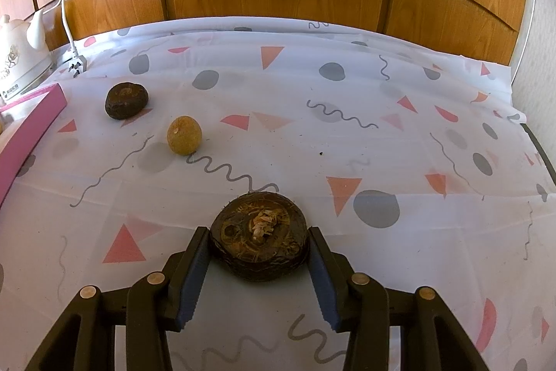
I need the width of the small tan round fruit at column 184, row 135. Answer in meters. ~0.026 meters
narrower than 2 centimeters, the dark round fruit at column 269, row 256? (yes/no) no
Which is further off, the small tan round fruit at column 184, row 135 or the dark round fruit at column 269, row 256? the small tan round fruit
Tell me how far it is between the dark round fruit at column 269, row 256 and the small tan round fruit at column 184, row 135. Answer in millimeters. ~99 millimeters
